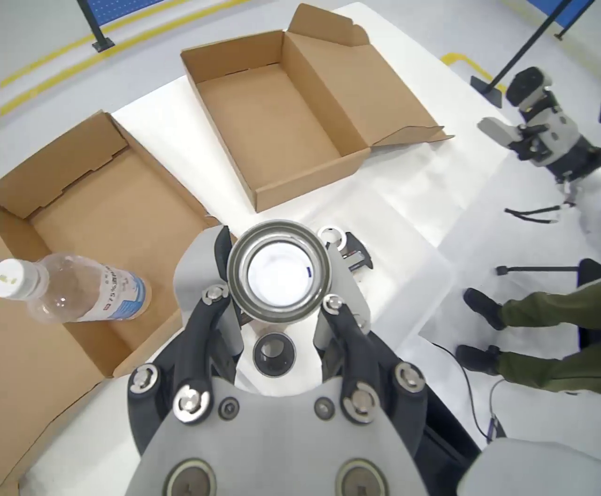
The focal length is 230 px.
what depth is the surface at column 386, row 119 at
Approximately 16.0 inches
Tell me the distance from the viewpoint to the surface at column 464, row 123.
Approximately 20.2 inches
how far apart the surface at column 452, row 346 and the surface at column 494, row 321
Approximately 10.1 inches
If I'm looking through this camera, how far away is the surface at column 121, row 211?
Approximately 13.9 inches
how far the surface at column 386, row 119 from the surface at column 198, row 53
Approximately 14.5 inches
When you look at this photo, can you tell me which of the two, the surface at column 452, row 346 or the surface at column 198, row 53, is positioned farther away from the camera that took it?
The surface at column 452, row 346
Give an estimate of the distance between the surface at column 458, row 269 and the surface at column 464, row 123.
Approximately 38.5 inches
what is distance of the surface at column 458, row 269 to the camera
Approximately 48.0 inches
